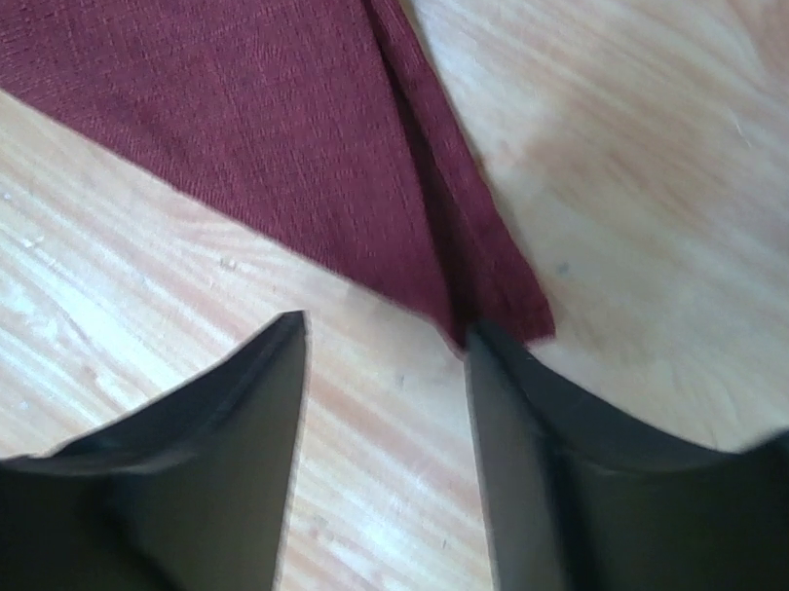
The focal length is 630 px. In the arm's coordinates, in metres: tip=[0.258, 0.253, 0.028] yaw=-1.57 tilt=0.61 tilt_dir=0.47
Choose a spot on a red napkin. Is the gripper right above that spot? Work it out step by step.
Red napkin: at (191, 25)
Going straight down, the gripper lands at: (402, 304)
Gap right in the image ≈ -0.053 m
Gap up in the image ≈ 0.068 m
Image right, in the arm's axes = (cos(yaw), sin(yaw)) = (cos(-1.57), sin(-1.57)) = (0.001, -1.000)
Image up, in the arm's axes = (-sin(yaw), cos(yaw)) = (1.000, 0.001)
Move = gap right * image right + gap up * image up = -0.053 * (0.001, -1.000) + 0.068 * (1.000, 0.001) = (0.068, 0.053) m
New position = tip + move = (0.258, 0.253) + (0.068, 0.053) = (0.326, 0.306) m
Length of the move = sqrt(0.068^2 + 0.053^2) = 0.086 m
Lined up (within 0.02 m)? 0.086 >= 0.02, so no
